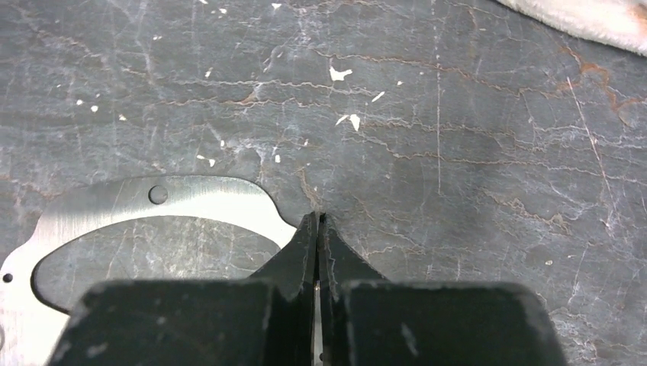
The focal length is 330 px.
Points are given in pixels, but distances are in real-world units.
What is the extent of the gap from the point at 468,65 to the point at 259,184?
122 mm

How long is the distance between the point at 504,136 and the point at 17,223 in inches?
9.36

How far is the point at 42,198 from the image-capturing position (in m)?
0.15

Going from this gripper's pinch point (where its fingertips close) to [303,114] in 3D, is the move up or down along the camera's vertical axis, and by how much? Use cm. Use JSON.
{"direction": "up", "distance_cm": 5.1}

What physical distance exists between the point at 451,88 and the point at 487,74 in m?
0.02

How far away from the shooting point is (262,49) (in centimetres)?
16.1

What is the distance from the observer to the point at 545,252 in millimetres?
167

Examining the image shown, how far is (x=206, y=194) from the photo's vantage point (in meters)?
0.16

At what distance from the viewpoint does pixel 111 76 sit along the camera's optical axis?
0.511 feet

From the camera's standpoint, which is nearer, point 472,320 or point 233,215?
point 472,320

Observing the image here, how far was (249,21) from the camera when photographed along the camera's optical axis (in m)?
0.16

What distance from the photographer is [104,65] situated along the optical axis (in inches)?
6.13

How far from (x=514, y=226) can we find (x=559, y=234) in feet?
0.08

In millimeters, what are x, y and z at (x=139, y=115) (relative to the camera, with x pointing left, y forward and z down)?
(87, 156, -33)

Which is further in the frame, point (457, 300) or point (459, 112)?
point (459, 112)

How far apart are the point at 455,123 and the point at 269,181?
0.10m

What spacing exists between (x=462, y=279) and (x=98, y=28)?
21.5 centimetres

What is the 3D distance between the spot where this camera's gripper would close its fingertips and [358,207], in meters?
0.02

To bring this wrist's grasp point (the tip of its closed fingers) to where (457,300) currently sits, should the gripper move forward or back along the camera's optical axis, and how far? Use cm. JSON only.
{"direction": "back", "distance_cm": 11.8}

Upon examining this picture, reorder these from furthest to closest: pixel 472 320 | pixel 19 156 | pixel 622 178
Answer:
pixel 622 178, pixel 19 156, pixel 472 320

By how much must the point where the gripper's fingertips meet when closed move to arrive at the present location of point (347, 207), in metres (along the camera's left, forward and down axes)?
(-0.014, 0.011, -0.006)

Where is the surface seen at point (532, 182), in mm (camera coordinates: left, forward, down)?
(-108, 168, -1)

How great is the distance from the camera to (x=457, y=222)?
0.16 metres

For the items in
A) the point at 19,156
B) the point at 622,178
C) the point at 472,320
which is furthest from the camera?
the point at 622,178

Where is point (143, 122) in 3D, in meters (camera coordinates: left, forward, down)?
(0.085, 0.156, -0.029)

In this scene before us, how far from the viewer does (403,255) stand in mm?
162

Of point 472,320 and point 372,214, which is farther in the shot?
point 372,214
